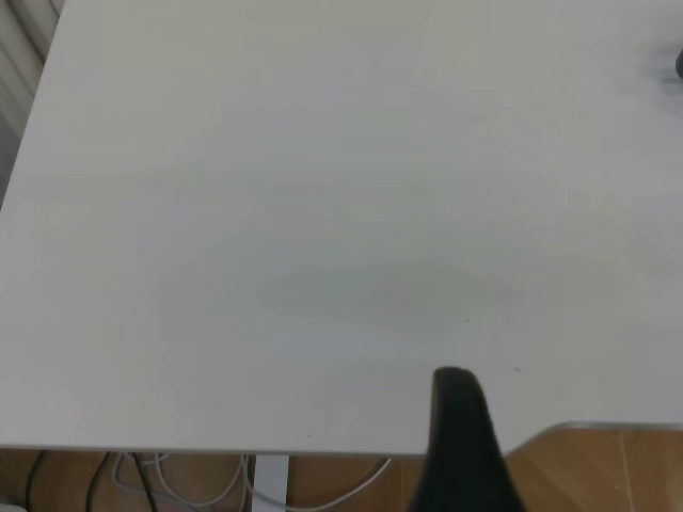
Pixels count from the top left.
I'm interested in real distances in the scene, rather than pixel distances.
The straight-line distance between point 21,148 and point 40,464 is 1.328 metres.
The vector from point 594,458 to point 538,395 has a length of 1.191 metres.
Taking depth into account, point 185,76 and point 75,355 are 0.273 metres apart.
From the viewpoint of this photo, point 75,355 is 0.499 metres away.
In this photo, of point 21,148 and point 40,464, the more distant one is point 40,464.
